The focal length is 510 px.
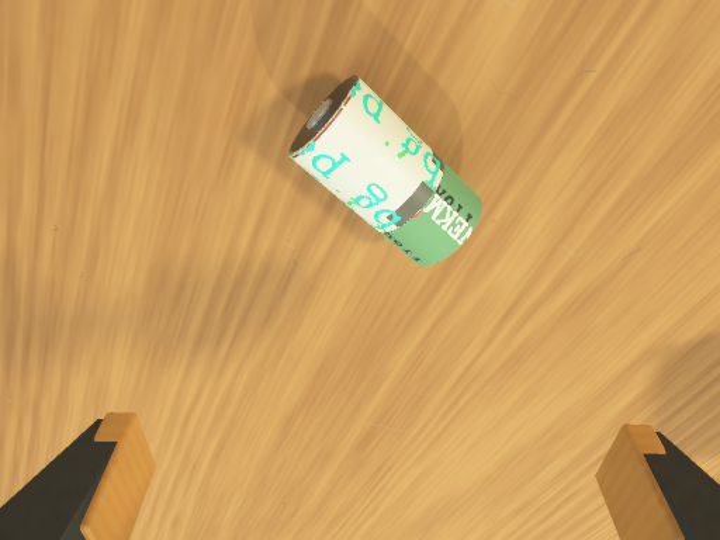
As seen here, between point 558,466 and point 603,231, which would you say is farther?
point 558,466

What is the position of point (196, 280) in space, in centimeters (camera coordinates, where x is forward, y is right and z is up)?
(22.2, -7.2, -0.5)

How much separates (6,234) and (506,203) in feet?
0.667

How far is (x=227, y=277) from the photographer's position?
221mm

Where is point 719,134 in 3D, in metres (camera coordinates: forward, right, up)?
(0.181, 0.128, 0.048)

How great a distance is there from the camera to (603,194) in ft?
0.643

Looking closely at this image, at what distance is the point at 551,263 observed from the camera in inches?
8.47

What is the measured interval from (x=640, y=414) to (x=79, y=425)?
306mm

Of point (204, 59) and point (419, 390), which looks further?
point (419, 390)

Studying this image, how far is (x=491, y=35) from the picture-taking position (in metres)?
0.163

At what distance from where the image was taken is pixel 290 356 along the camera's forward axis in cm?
24.9

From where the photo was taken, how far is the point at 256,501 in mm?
326

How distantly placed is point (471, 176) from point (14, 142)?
0.169m

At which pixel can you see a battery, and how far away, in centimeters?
[387, 173], 15.7 centimeters

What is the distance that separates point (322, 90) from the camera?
174 mm

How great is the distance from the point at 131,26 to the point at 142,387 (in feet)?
0.578

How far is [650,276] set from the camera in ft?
0.717

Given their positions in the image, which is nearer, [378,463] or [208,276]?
[208,276]
